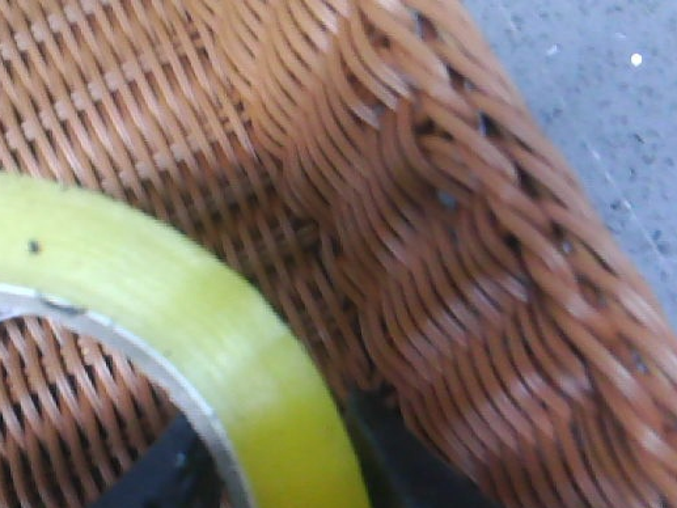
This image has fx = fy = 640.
gap fingertips the brown basket at pixel column 348, row 147:
7 centimeters.
